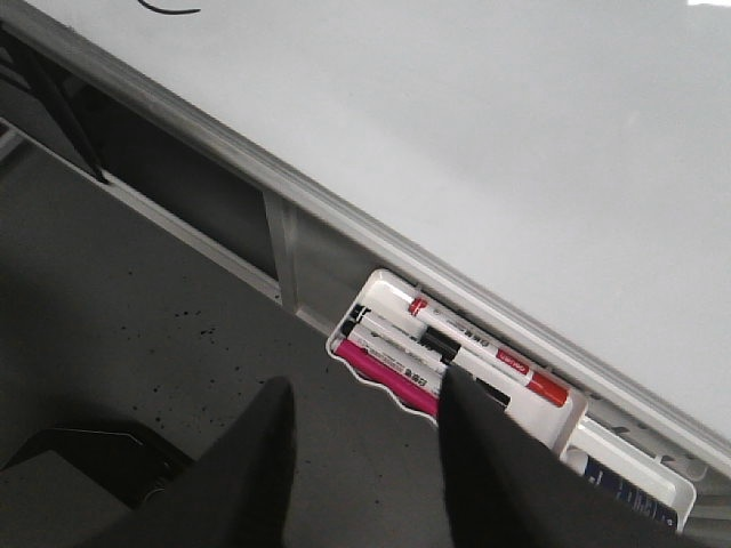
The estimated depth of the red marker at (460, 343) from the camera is 460 millimeters.
